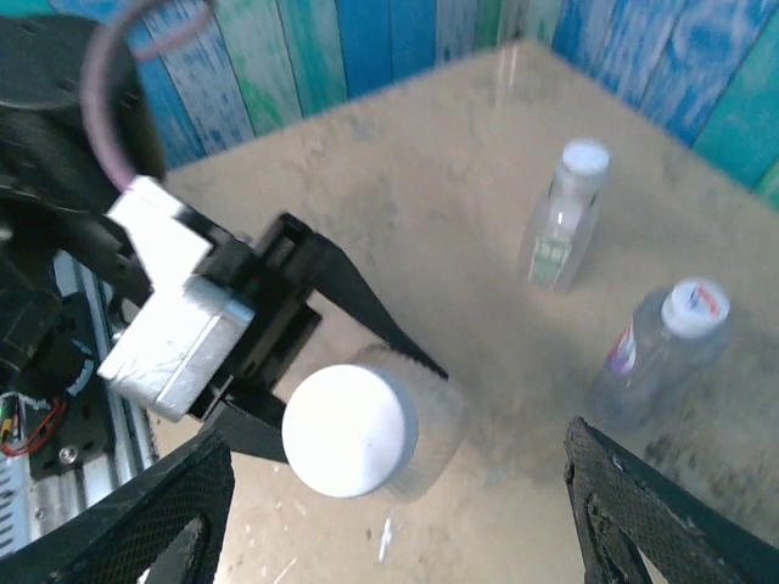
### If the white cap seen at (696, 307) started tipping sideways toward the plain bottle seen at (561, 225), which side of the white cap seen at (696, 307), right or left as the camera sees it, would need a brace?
Left

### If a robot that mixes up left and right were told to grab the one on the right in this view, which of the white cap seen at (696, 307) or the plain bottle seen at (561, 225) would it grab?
The plain bottle

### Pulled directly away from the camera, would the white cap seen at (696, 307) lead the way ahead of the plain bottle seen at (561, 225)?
No

